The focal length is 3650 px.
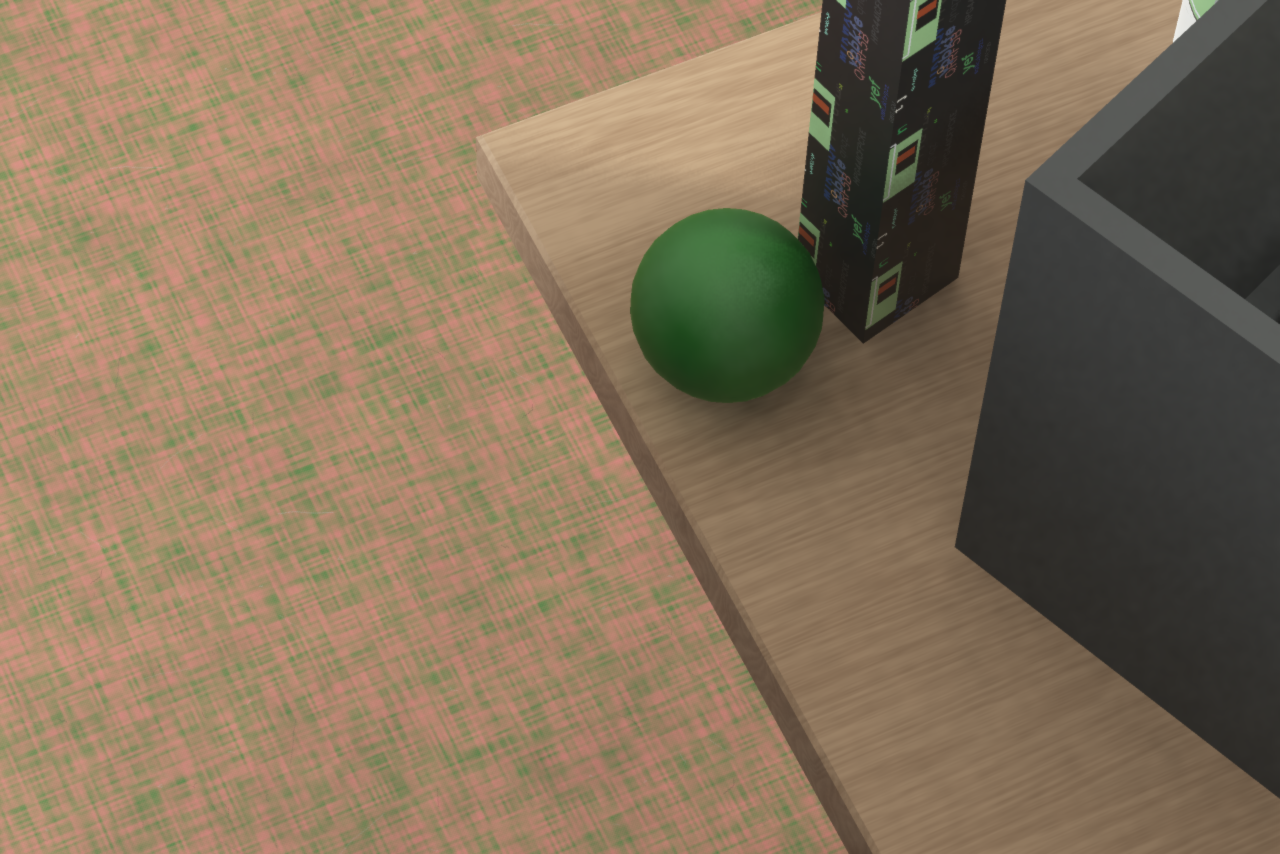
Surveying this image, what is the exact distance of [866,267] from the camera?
1292 millimetres

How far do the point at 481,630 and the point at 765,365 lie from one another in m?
0.868

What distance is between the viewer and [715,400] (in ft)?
4.236

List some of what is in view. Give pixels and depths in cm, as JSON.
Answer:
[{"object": "ball", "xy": [727, 305], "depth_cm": 126.2}]

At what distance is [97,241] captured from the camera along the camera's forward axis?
7.408ft

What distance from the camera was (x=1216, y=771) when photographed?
1.241 meters

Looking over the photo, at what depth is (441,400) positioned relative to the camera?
220.2 centimetres

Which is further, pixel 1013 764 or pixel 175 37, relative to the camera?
pixel 175 37

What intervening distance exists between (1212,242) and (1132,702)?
0.528ft

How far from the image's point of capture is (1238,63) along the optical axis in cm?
115.6

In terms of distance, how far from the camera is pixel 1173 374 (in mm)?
1111

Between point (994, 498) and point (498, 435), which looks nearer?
point (994, 498)

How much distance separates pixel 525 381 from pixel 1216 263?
0.969m

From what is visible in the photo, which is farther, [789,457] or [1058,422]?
[789,457]

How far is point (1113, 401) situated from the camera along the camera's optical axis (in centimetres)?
114.6

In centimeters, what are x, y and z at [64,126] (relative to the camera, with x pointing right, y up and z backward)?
(-36.3, 19.0, -230.4)

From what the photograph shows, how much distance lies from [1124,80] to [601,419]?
2.746 feet

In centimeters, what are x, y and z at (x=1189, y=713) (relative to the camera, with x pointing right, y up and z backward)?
(18.7, -9.8, -124.2)
